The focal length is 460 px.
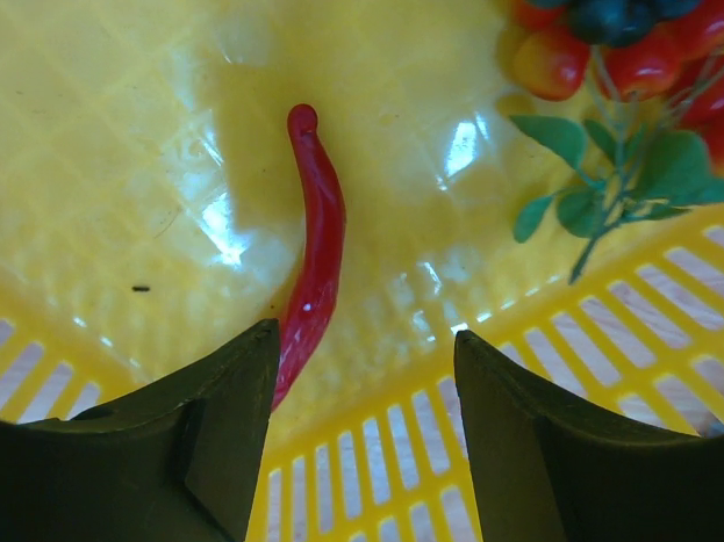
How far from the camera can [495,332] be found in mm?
217

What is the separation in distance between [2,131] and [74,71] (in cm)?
3.4

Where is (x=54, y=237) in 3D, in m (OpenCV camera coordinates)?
(-0.118, -0.013, 0.173)

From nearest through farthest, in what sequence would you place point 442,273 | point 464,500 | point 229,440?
point 229,440 → point 464,500 → point 442,273

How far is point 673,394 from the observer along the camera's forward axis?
0.161 m

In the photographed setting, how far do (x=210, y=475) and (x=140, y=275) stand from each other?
0.412 ft

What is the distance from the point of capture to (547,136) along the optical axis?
16.3 centimetres

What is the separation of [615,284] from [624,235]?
24 mm

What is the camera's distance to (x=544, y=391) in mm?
90

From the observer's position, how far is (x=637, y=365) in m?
0.174

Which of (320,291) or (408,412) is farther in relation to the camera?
(408,412)

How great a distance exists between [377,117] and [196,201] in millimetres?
76

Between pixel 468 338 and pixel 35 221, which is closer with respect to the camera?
pixel 468 338

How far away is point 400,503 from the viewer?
0.185 m

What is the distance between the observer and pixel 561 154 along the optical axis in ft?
0.539

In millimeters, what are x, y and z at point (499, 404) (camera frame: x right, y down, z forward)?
(28, 27, 92)

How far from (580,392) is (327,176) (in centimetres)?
13.1

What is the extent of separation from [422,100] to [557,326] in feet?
0.382

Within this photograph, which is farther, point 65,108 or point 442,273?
point 442,273

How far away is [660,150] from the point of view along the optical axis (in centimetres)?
15.9

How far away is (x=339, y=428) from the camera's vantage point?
0.746 ft

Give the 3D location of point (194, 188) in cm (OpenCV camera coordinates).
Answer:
(-6.4, -3.1, 17.3)

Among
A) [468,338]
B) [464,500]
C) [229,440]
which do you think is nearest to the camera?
[229,440]
